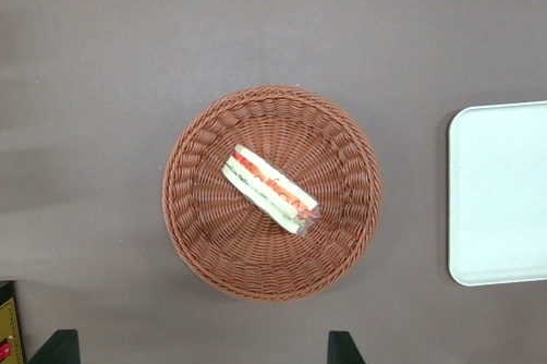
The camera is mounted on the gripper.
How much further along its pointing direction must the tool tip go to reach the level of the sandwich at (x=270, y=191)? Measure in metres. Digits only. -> 0.362
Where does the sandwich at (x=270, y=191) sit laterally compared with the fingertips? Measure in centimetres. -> right 5.4
